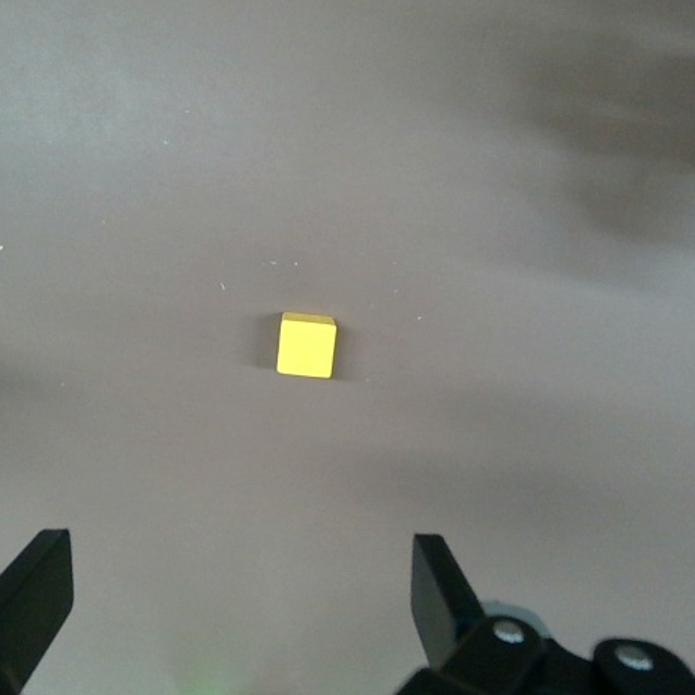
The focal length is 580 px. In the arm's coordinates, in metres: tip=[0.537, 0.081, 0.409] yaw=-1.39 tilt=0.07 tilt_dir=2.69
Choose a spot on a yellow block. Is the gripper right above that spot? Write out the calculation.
Yellow block: at (306, 335)
Going straight down, the gripper lands at: (285, 334)
Offset right in the image ~ 0.019 m
Offset up in the image ~ -0.001 m
Image right, in the arm's axes = (cos(yaw), sin(yaw)) = (cos(-1.39), sin(-1.39)) = (0.180, -0.984)
Image up, in the arm's axes = (-sin(yaw), cos(yaw)) = (0.984, 0.180)
Move = offset right * image right + offset up * image up = 0.019 * (0.180, -0.984) + (-0.001) * (0.984, 0.180) = (0.002, -0.019) m
Goal = tip + move = (0.537, 0.081) + (0.002, -0.019) = (0.539, 0.062) m
Length of the move = sqrt(0.002**2 + (-0.019)**2) = 0.019 m
Lined up (within 0.02 m)? 0.019 < 0.02, so yes
